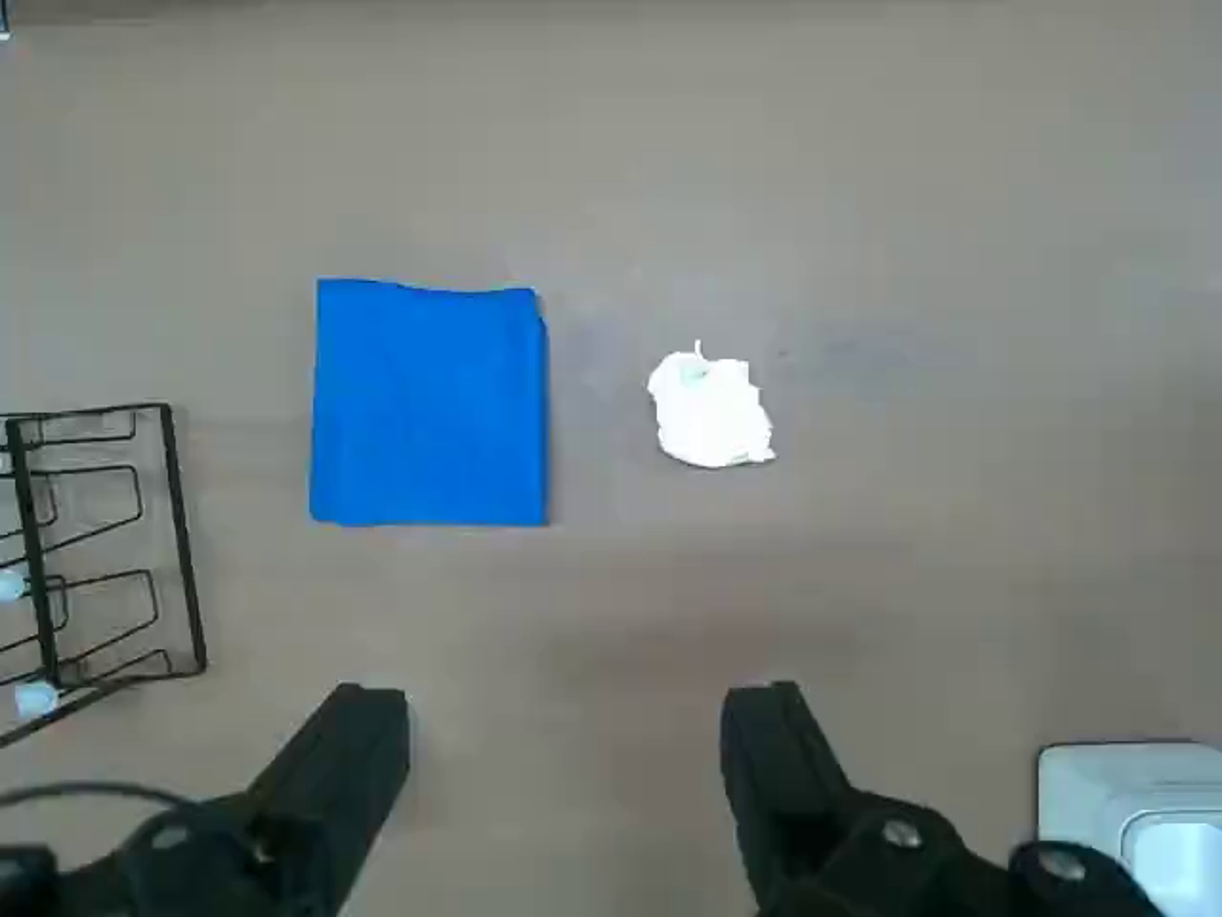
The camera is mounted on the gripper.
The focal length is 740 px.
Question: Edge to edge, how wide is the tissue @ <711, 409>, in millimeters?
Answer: I'd say 82 millimeters.

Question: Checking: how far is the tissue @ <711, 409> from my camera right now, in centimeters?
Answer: About 58 centimeters.

